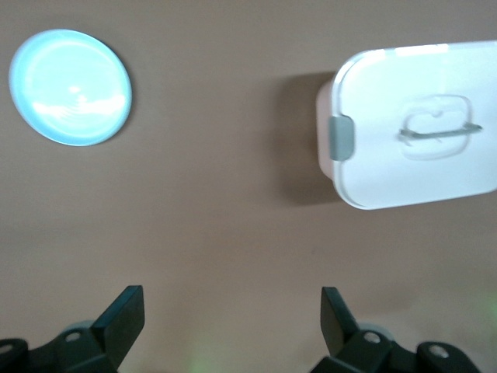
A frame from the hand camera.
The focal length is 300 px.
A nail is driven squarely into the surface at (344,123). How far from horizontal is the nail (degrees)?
85
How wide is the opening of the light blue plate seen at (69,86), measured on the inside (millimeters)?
174
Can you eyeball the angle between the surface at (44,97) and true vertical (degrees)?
87
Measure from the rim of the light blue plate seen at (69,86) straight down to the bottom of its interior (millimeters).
12
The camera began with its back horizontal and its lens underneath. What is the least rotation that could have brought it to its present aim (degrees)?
15
